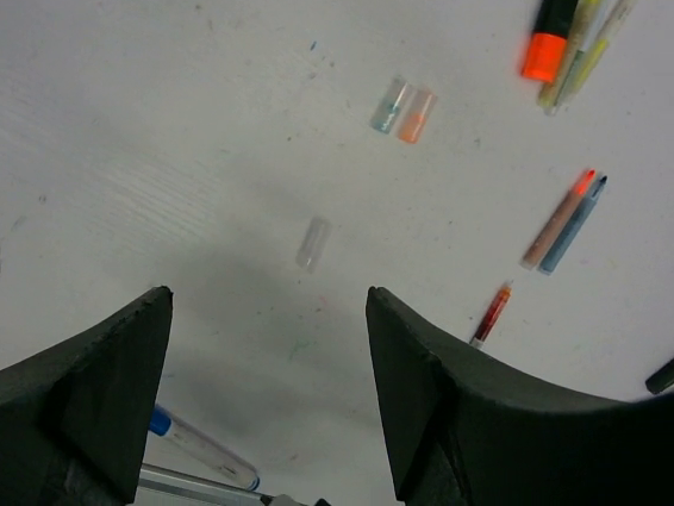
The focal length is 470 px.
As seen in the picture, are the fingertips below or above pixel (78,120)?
Below.
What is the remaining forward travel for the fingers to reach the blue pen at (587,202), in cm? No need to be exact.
~22 centimetres.
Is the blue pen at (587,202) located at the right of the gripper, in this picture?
Yes.
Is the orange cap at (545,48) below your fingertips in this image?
No.
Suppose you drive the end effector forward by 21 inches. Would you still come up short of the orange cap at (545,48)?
No.
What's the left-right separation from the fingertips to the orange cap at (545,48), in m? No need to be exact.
0.20 metres to the right.
